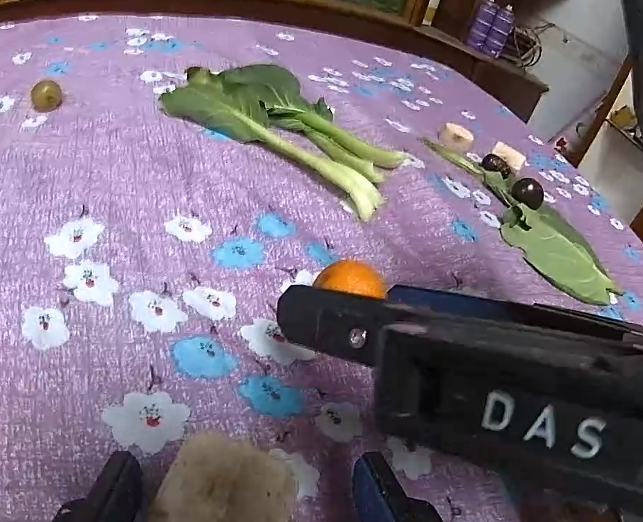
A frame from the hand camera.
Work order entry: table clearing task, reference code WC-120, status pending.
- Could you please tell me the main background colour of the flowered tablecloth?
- Light purple
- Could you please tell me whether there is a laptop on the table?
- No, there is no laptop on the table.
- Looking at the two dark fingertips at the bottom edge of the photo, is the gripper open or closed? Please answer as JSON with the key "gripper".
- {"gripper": "open"}
- Along the viewing direction, how far away is the pale tan banana chunk at (222, 516)? Roughly is fine. Reply in plain English.
- Around 9 cm.
- Please verify whether the lens is less than 40 cm from the spot at (92, 165).
- Yes
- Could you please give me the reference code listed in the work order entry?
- WC-120
